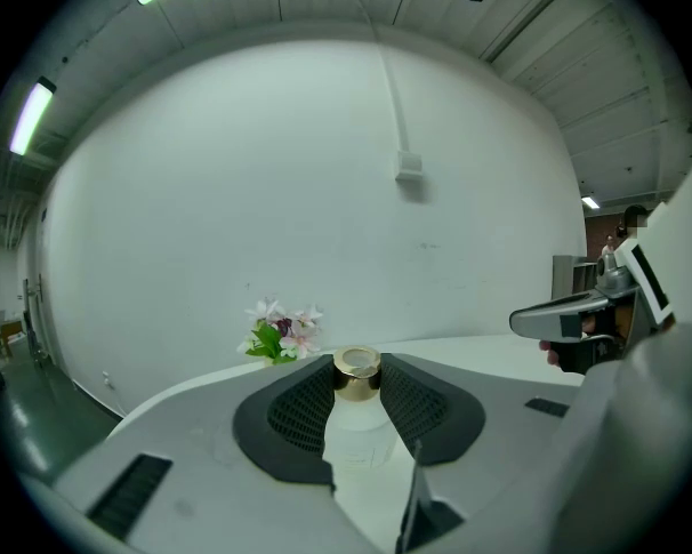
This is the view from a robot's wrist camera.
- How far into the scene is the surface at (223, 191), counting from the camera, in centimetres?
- 43.5 centimetres, roughly.
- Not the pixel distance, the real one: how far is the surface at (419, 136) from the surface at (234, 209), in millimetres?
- 672 millimetres
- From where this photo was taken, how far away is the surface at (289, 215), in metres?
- About 0.464 metres.
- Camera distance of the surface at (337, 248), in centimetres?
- Roughly 48.5 centimetres from the viewpoint.
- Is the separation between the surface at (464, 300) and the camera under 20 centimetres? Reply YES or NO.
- NO
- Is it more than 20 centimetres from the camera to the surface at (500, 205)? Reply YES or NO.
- YES
